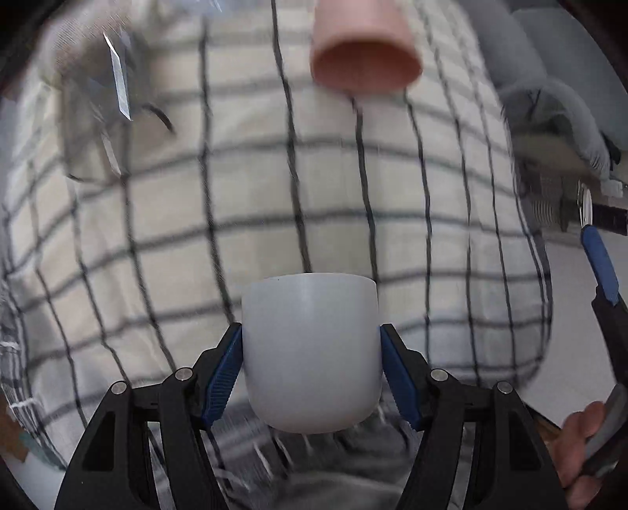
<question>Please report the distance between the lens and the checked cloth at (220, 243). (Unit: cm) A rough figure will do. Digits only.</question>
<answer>15</answer>
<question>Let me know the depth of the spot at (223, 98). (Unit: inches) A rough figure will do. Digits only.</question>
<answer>5</answer>
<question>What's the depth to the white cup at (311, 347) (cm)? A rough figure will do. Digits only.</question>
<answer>8</answer>
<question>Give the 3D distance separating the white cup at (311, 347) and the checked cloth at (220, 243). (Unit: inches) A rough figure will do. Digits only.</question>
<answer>4</answer>
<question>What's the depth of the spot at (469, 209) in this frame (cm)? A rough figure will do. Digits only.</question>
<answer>20</answer>
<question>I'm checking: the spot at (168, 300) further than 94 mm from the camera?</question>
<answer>yes</answer>
